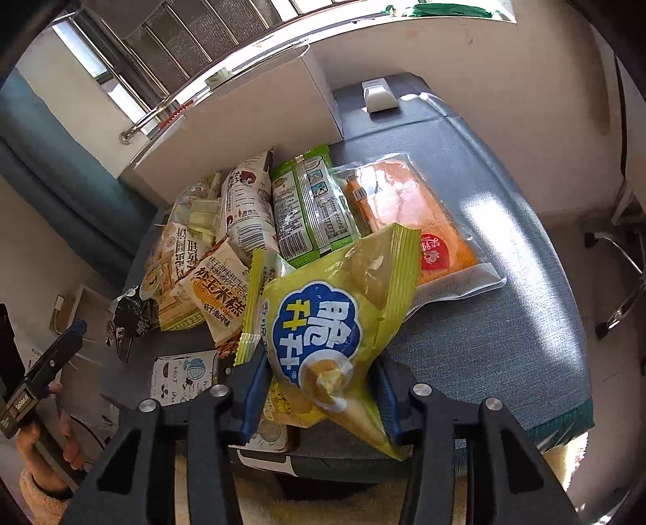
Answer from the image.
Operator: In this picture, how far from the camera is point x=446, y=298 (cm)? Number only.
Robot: 12.9
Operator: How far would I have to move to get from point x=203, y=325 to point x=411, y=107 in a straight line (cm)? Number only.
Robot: 35.8
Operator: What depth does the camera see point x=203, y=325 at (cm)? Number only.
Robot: 20.9
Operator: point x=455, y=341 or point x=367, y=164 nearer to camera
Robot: point x=455, y=341
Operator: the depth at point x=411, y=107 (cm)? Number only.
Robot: 25.5
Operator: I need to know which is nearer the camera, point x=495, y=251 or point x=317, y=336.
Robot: point x=317, y=336
